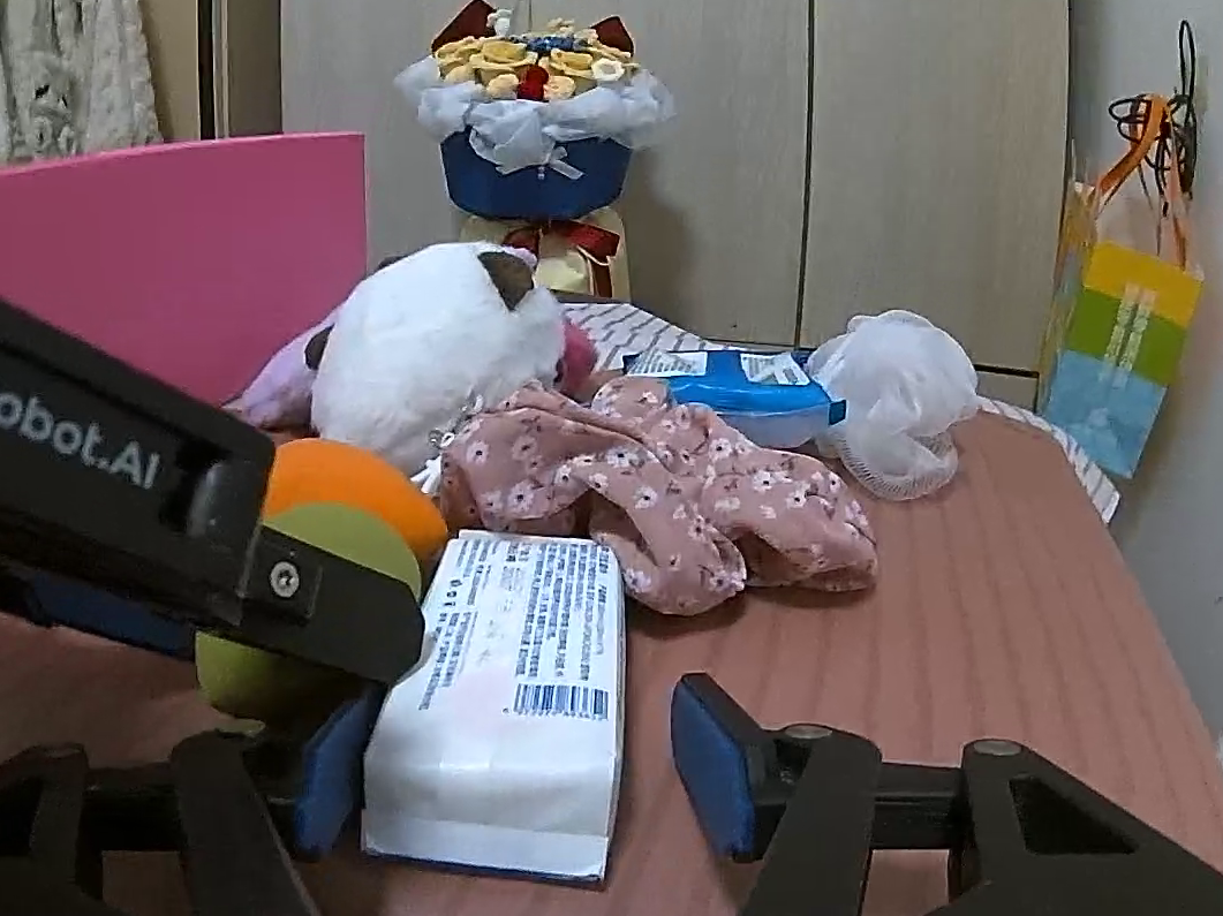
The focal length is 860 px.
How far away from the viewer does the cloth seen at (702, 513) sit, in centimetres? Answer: About 19.9cm
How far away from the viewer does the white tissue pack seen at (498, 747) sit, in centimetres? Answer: About 12.2cm
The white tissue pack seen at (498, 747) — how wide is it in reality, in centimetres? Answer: About 3.6cm
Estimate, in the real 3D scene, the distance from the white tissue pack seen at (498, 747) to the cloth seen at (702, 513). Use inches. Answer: About 3.8in
